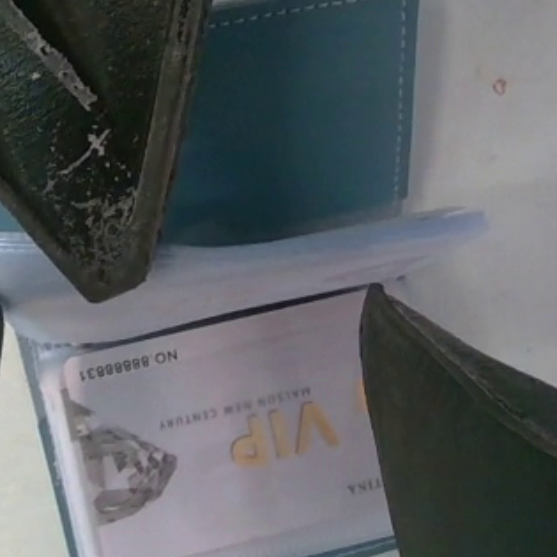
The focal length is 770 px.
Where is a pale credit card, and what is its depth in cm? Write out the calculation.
Location: (220, 430)
Opposite edges: (201, 328), (251, 542)
Apparent span = √((251 - 201)² + (542 - 328)²) = 220 px
Actual span ≈ 5.6 cm
Depth = focal length × actual span / apparent span = 770 × 5.6 / 220 = 19.6 cm
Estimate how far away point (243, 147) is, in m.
0.166
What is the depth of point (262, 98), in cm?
16.2
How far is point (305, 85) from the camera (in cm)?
16.2
